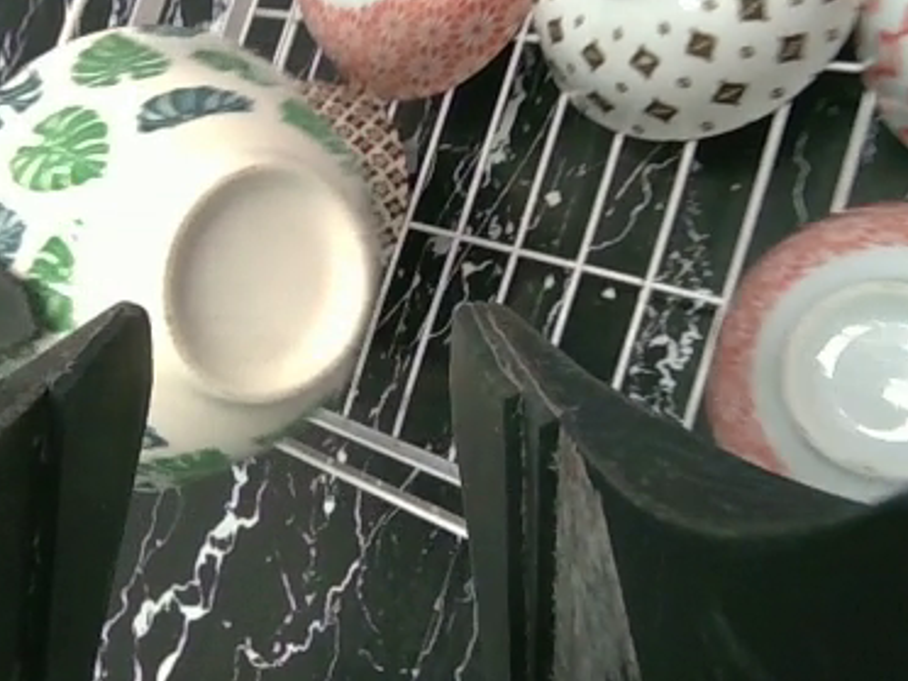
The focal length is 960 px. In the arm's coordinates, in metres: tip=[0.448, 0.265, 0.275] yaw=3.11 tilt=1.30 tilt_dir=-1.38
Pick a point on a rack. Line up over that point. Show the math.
Rack: at (403, 472)
Spot straight below the gripper: (748, 448)
Offset right in the image ~ -0.146 m
Offset up in the image ~ -0.001 m
Image right, in the arm's axes = (cos(yaw), sin(yaw)) = (cos(3.11), sin(3.11)) = (-1.000, 0.032)
Image up, in the arm's axes = (-sin(yaw), cos(yaw)) = (-0.032, -1.000)
Move = offset right * image right + offset up * image up = -0.146 * (-1.000, 0.032) + (-0.001) * (-0.032, -1.000) = (0.146, -0.004) m
New position = tip + move = (0.448, 0.265) + (0.146, -0.004) = (0.594, 0.261) m
Distance to move = sqrt(0.146**2 + (-0.004)**2) = 0.146 m
Lined up before moving (within 0.02 m)? 0.146 >= 0.02, so no
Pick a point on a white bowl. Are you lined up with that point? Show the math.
White bowl: at (152, 172)
Spot straight below the gripper: (748, 448)
Offset right in the image ~ -0.047 m
Offset up in the image ~ 0.040 m
Image right, in the arm's axes = (cos(yaw), sin(yaw)) = (cos(3.11), sin(3.11)) = (-1.000, 0.032)
Image up, in the arm's axes = (-sin(yaw), cos(yaw)) = (-0.032, -1.000)
Move = offset right * image right + offset up * image up = -0.047 * (-1.000, 0.032) + 0.040 * (-0.032, -1.000) = (0.046, -0.042) m
New position = tip + move = (0.448, 0.265) + (0.046, -0.042) = (0.494, 0.223) m
Distance to move = sqrt(0.046**2 + (-0.042)**2) = 0.062 m
Lined up (within 0.02 m)? 0.062 >= 0.02, so no
